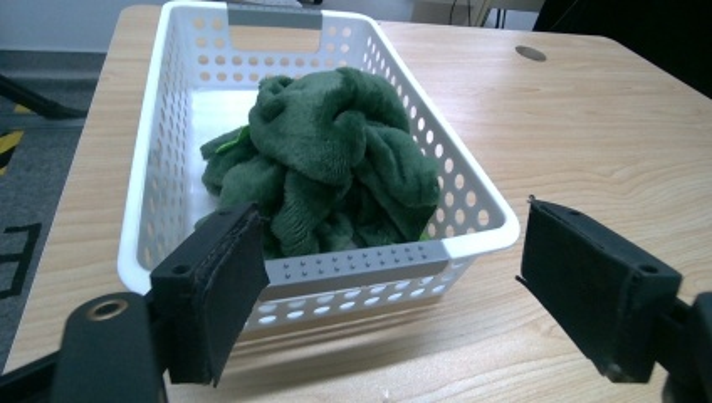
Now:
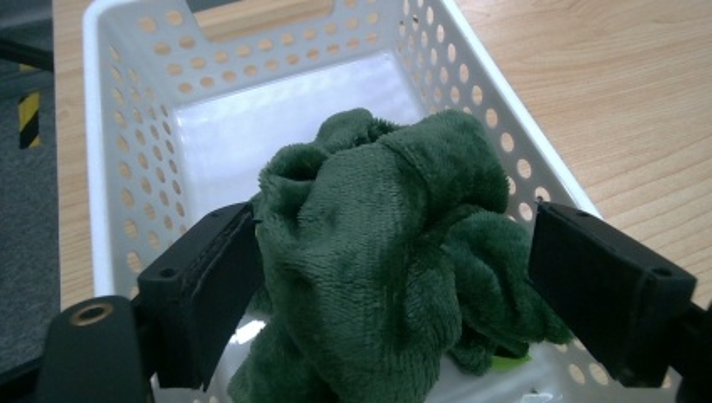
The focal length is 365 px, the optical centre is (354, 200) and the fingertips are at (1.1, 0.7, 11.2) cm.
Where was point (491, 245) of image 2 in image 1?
[392, 140]
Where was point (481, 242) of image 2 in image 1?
[386, 137]
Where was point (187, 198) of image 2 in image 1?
[189, 140]
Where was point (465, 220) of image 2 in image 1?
[379, 127]
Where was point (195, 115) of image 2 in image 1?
[206, 96]
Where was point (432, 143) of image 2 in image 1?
[365, 75]
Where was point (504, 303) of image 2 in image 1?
[397, 171]
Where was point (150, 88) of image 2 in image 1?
[184, 66]
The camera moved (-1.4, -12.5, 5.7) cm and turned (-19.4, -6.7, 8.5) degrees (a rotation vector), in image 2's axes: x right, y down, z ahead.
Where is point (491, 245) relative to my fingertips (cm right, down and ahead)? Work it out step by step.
Match in image 1: (392, 140)
Lens distortion: small
Corrected for the turn = (392, 140) rotated by (19.4, 6.7, -8.5) degrees = (423, -12)
Disparity in y = -12 − 245 = -257 px
Pixels from centre = -12 − 200 = -212 px
Depth = (focal length × move down − pixels from centre × move ahead) / disparity = (365 × (-12.5) − (-212) × 5.7) / (-257) = (-4562.5 − (-1208.4)) / (-257) = -3354.1 / (-257) = 13.1 cm
Right of the camera = (x − centre x) × depth / focal length = (491 − 354) × 13.1 / 365 = 4.9 cm
Down from the camera = (y − centre y) × depth / focal length = (245 − 200) × 13.1 / 365 = 1.6 cm
From the fingertips = (right, down, depth) − fingertips = (4.9, 1.6, 13.1) − (1.1, 0.7, 11.2) = (3.8, 0.9, 1.9) cm
If I closed now, would that point be between the fingertips? maybe
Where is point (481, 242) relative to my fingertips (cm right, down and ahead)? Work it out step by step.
Match in image 1: (386, 137)
Lens distortion: small
Corrected for the turn = (386, 137) rotated by (19.4, 6.7, -8.5) degrees = (416, -15)
Disparity in y = -15 − 242 = -257 px
Pixels from centre = -15 − 200 = -215 px
Depth = (focal length × move down − pixels from centre × move ahead) / disparity = (365 × (-12.5) − (-215) × 5.7) / (-257) = (-4562.5 − (-1225.5)) / (-257) = -3337 / (-257) = 13.0 cm
Right of the camera = (x − centre x) × depth / focal length = (481 − 354) × 13.0 / 365 = 4.5 cm
Down from the camera = (y − centre y) × depth / focal length = (242 − 200) × 13.0 / 365 = 1.5 cm
From the fingertips = (right, down, depth) − fingertips = (4.5, 1.5, 13.0) − (1.1, 0.7, 11.2) = (3.4, 0.8, 1.8) cm
If I closed now, would that point be between the fingertips? maybe
